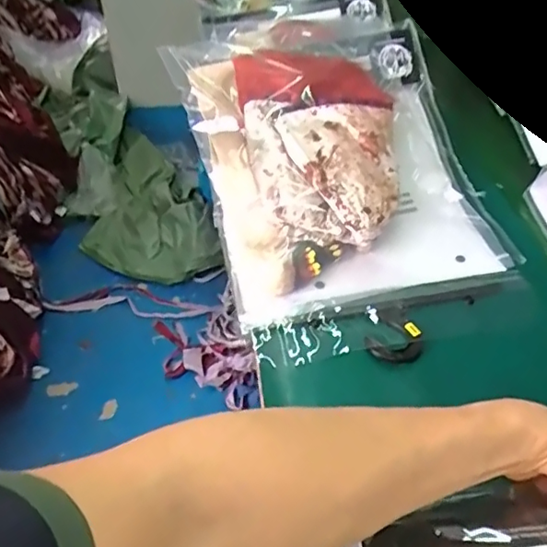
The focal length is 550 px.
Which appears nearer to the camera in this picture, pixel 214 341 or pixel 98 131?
pixel 214 341

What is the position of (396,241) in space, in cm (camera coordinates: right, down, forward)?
(14.2, -3.7, 63.4)

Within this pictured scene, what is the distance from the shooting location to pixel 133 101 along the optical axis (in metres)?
1.85

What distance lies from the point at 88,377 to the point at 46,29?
1.59 metres

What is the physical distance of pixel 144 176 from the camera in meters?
1.75

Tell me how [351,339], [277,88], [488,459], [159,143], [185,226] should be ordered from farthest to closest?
[159,143]
[185,226]
[277,88]
[351,339]
[488,459]

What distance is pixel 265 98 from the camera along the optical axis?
63.9 centimetres

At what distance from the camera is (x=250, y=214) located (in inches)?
24.00

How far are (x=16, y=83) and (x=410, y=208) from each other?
168.2 cm

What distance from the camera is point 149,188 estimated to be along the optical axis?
177.6 cm

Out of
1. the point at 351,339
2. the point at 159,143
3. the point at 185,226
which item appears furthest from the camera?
the point at 159,143

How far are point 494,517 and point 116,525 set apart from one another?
271 millimetres

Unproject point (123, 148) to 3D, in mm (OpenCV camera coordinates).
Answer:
(-490, -408, 1799)

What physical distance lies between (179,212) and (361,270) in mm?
1098

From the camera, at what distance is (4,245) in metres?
1.44

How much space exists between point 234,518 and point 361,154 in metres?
0.46

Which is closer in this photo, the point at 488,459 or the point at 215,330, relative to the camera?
the point at 488,459

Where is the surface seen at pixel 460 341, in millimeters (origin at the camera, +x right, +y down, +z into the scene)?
(182, 66, 535)

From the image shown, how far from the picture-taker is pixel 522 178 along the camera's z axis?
2.371 ft

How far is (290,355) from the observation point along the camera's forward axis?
517 millimetres

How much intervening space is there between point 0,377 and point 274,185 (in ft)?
3.12

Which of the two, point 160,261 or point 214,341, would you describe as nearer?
point 214,341

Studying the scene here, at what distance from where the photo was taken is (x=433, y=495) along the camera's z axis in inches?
12.85
